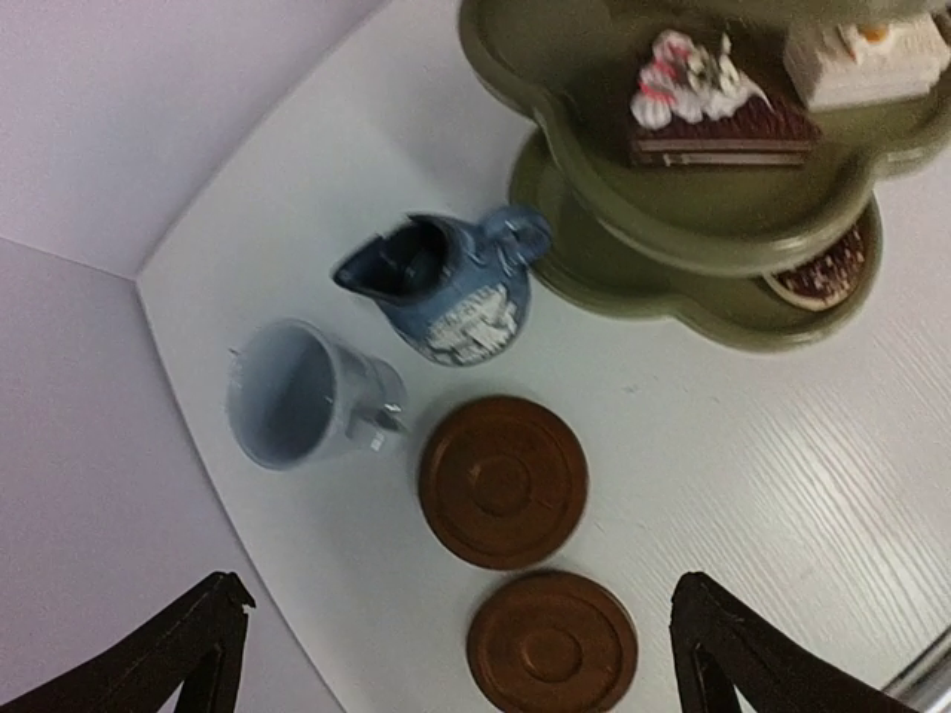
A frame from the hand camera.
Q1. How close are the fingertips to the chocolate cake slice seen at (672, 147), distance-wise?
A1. 169mm.

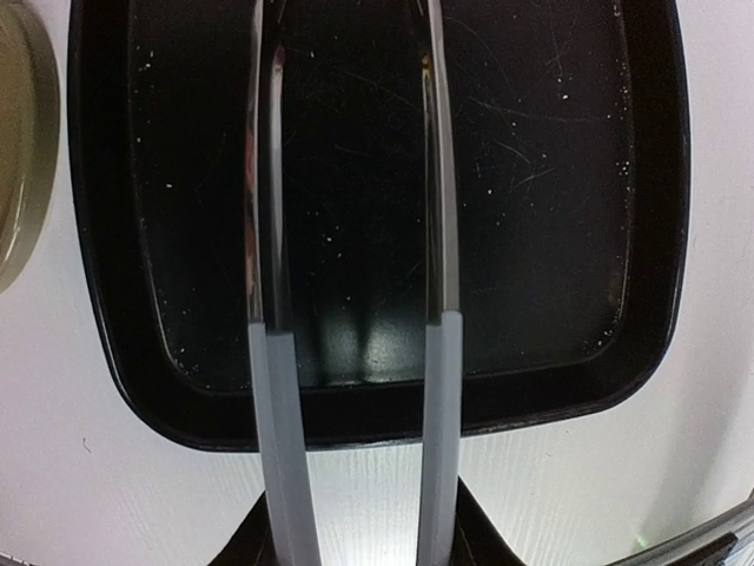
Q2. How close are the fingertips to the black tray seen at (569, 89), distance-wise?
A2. 163mm.

